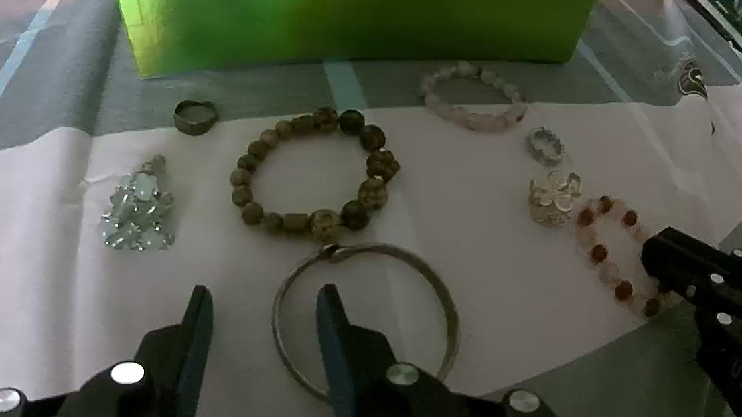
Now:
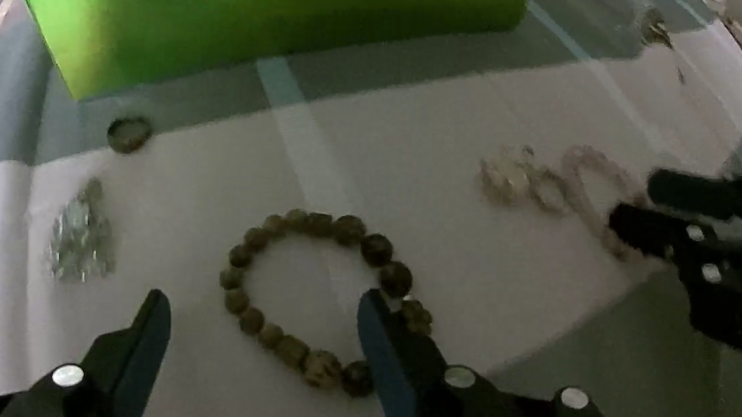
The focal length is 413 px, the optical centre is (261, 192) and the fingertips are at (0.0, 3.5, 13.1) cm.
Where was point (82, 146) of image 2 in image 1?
[147, 123]
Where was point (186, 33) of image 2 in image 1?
[255, 26]
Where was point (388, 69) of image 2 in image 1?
[446, 86]
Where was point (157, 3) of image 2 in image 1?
out of view
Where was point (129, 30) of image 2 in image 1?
[200, 16]
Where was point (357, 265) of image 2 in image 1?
[409, 269]
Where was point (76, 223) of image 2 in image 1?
[143, 193]
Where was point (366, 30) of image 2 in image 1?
[428, 47]
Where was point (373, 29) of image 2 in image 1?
[434, 47]
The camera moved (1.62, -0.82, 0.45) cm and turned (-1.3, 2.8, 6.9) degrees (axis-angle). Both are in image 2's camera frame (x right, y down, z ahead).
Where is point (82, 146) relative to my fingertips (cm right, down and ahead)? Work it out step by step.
Same point in image 1: (147, 123)
Lens distortion: too large to triangulate
Estimated depth ≈ 17.8 cm
Right of the camera ≈ -8.3 cm
Down from the camera ≈ -2.1 cm
Offset = (right, down, depth) - fingertips = (-8.3, -2.1, 17.8) - (0.0, 3.5, 13.1) = (-8.3, -5.6, 4.7) cm
Would the fingertips close on that exact spot? no
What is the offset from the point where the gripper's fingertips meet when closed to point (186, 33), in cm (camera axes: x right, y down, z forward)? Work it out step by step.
Same point in image 1: (255, 26)
Lens distortion: too large to triangulate
Estimated depth ≈ 17.9 cm
Right of the camera ≈ -3.5 cm
Down from the camera ≈ -7.4 cm
Offset = (right, down, depth) - fingertips = (-3.5, -7.4, 17.9) - (0.0, 3.5, 13.1) = (-3.5, -10.9, 4.8) cm
Would the fingertips close on that exact spot? no
